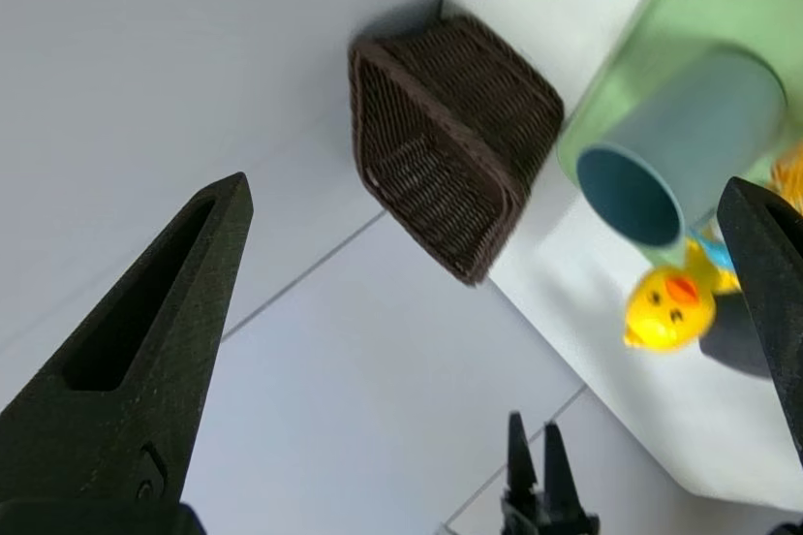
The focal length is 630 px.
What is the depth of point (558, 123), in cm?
52.1
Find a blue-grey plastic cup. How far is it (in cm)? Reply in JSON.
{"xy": [696, 133], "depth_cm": 31.6}
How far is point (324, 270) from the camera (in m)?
0.950
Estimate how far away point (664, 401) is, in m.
0.732
